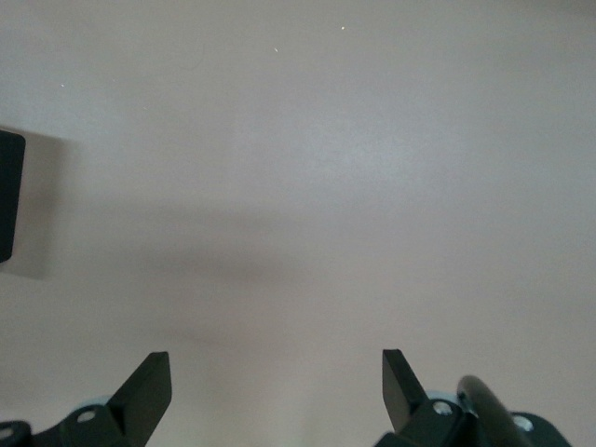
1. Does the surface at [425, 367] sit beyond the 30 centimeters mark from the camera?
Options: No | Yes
Yes
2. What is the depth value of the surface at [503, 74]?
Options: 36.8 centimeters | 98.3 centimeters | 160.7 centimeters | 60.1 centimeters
60.1 centimeters
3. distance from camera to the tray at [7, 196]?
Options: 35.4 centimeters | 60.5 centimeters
60.5 centimeters
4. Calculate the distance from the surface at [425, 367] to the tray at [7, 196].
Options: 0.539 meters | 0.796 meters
0.796 meters
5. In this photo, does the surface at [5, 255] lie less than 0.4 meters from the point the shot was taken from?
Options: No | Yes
No
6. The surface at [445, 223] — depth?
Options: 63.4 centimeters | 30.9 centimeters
63.4 centimeters
